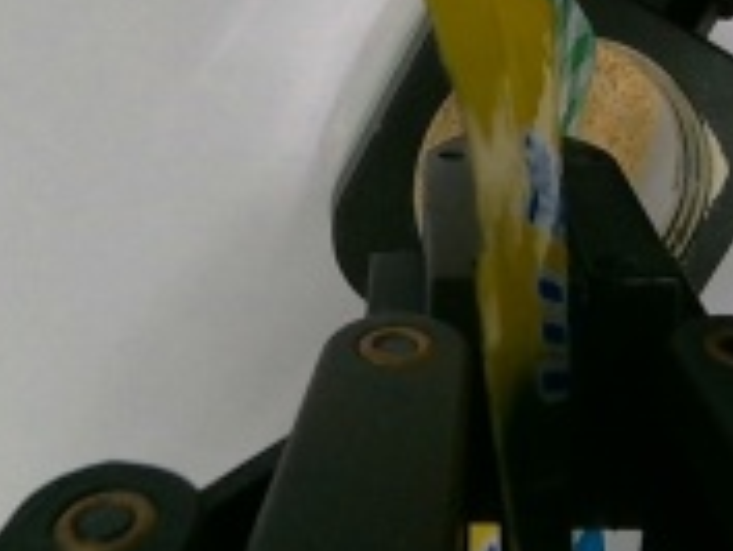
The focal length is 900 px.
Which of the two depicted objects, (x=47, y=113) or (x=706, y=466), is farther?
(x=47, y=113)

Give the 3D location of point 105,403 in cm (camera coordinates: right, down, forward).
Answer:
(-7.5, 3.7, 27.0)

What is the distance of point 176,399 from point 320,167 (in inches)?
3.21

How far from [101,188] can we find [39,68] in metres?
0.035

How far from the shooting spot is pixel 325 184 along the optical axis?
25.0 cm

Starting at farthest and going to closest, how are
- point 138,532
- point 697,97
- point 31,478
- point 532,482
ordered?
point 31,478 > point 697,97 > point 532,482 > point 138,532

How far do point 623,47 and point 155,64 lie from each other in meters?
0.127

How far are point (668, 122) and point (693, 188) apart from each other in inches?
0.58

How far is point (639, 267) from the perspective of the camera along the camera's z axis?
85 millimetres

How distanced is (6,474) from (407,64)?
0.187 meters

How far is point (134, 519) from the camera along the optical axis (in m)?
0.063

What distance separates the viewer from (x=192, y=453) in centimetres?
27.8

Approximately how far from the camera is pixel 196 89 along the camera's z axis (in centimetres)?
23.8

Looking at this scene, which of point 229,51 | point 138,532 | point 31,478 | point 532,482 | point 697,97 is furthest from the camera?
point 31,478

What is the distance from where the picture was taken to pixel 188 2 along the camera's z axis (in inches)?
9.04

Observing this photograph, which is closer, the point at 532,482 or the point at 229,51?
the point at 532,482

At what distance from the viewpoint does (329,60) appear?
9.35 inches

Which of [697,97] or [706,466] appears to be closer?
[706,466]

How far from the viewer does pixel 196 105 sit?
0.239 metres

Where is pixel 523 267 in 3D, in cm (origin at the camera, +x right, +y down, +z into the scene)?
(1.5, -0.1, 8.4)

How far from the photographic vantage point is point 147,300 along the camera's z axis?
259mm

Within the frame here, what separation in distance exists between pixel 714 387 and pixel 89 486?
0.154ft

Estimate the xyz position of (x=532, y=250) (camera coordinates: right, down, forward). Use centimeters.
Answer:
(1.6, -0.2, 8.4)
